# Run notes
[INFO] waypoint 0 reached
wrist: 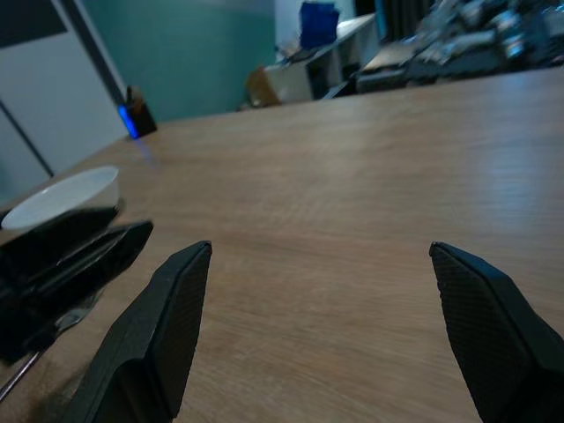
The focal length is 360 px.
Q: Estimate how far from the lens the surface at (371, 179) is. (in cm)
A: I'd estimate 41.1 cm.
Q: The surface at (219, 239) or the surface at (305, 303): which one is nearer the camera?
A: That's the surface at (305, 303).
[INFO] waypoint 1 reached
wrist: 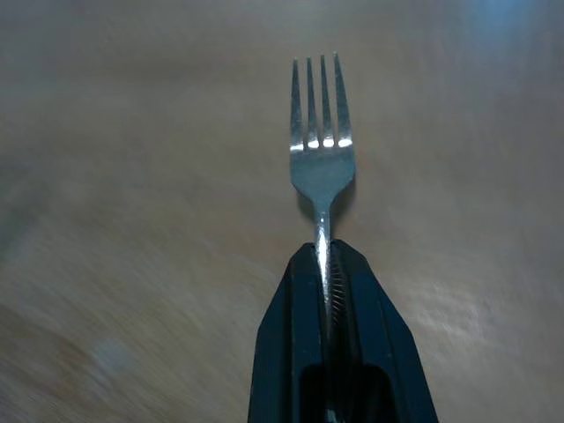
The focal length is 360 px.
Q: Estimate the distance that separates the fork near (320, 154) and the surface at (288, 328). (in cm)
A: They're about 6.8 cm apart.
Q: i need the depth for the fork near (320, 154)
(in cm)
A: Close to 12.5 cm.
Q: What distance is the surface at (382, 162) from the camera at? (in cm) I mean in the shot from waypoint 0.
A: Close to 43.6 cm.
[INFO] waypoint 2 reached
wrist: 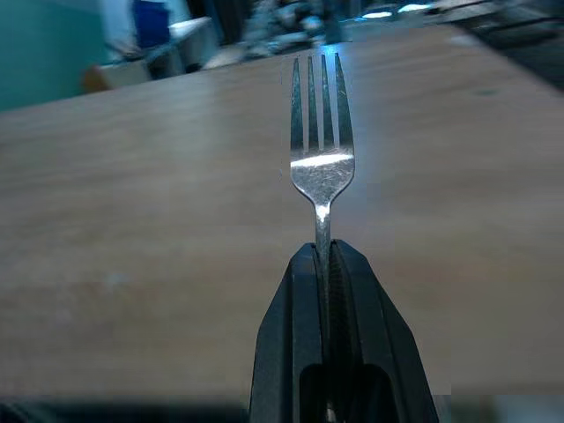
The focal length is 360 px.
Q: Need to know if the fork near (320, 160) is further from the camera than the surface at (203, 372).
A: no
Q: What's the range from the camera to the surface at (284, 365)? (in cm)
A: The surface at (284, 365) sits about 6.3 cm away.
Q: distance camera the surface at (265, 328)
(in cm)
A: It's about 7.1 cm away.
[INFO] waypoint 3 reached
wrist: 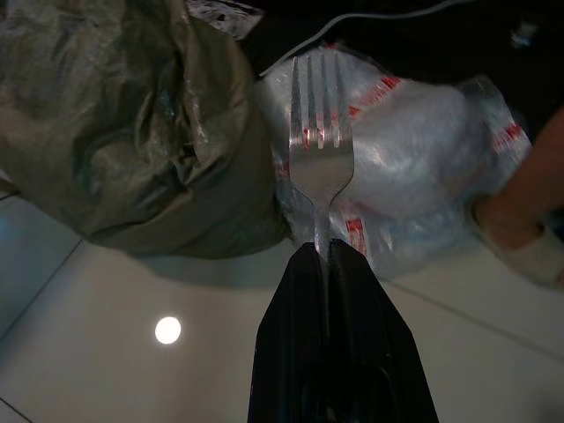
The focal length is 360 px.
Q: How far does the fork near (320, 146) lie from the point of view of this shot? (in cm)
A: I'd estimate 14.1 cm.
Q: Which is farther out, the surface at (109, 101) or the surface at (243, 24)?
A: the surface at (243, 24)
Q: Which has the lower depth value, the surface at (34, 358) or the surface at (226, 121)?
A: The surface at (226, 121) is nearer.
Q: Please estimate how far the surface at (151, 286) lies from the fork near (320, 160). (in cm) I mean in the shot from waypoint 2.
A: The distance is about 12.7 cm.
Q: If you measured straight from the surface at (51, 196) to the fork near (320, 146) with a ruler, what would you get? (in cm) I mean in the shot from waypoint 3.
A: 64.9 cm
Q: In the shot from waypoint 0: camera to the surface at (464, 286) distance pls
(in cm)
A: Its depth is about 8.9 cm.
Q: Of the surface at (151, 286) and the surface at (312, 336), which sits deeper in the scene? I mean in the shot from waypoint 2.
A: The more distant is the surface at (151, 286).
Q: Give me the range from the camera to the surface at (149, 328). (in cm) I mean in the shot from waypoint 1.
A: Roughly 12.4 cm.
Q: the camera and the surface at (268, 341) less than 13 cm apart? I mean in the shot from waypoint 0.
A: no
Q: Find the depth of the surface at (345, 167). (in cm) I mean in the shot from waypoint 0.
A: 45.6 cm, roughly.
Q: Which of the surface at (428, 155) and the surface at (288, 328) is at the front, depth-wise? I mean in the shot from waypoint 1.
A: The surface at (288, 328).
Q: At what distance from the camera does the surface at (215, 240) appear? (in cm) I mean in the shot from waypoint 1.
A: Its depth is about 13.6 cm.
